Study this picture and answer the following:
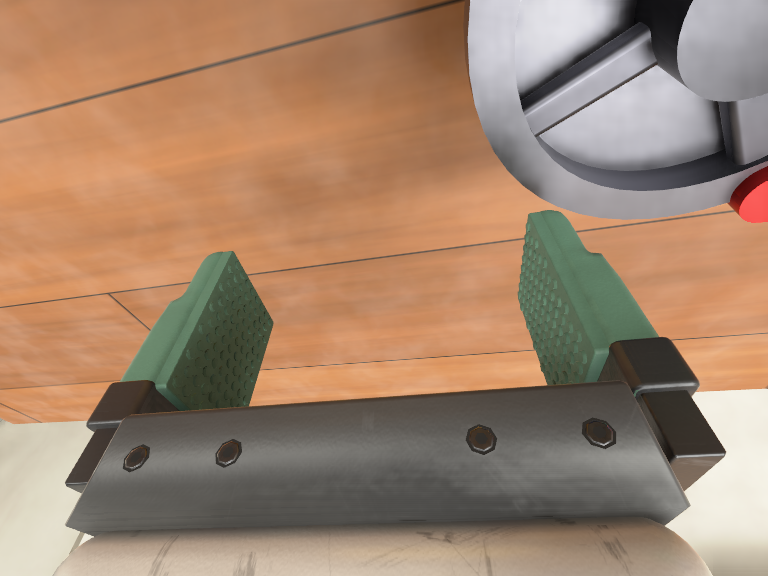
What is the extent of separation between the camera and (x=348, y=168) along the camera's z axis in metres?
0.19

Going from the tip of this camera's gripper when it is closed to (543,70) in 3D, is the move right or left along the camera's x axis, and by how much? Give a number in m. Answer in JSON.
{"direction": "right", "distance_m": 0.045}

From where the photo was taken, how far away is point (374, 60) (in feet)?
0.50

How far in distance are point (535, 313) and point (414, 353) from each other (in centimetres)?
20.5

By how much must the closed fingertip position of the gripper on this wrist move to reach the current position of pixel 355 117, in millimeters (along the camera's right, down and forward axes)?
(-13, -74, 38)

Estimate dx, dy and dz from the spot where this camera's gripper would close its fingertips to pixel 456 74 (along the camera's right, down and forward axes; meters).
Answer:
(0.031, -0.084, 0.023)

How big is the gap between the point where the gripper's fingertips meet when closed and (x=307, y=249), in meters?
0.11

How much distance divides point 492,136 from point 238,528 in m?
0.11

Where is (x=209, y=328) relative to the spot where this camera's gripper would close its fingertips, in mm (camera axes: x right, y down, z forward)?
(-50, 16, -25)

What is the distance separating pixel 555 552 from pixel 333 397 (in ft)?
1.15

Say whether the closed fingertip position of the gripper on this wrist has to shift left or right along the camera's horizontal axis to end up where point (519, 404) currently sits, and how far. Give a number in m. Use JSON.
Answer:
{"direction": "right", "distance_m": 0.023}

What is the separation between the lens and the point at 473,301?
25.9cm

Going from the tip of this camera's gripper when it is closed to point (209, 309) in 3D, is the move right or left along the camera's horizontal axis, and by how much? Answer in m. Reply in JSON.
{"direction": "left", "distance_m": 0.050}

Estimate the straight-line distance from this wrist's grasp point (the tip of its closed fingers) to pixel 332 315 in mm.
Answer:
156

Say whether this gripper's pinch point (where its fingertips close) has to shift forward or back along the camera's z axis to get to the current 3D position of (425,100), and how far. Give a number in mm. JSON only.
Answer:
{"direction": "forward", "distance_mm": 31}

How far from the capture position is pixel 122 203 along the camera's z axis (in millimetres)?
213

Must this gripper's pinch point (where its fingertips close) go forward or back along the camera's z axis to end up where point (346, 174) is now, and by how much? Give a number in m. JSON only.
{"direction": "forward", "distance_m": 0.060}

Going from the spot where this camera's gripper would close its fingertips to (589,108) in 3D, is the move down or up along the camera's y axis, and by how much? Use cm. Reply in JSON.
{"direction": "up", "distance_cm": 4.9}

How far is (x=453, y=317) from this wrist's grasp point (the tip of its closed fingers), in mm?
153

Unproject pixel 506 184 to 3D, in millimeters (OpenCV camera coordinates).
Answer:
(63, -53, 190)
